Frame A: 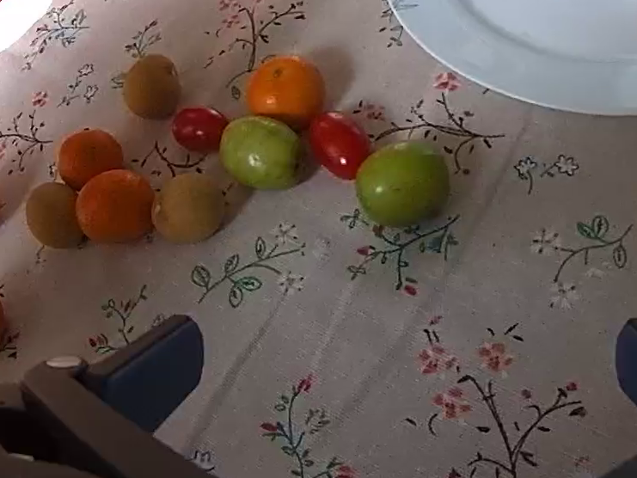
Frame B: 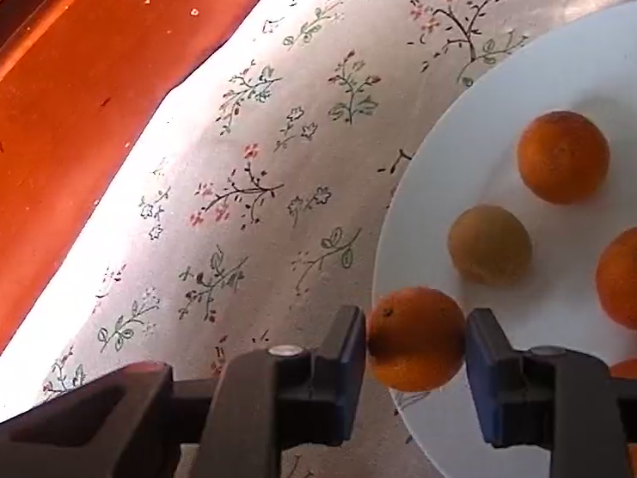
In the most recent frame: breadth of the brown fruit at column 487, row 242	2.8 cm
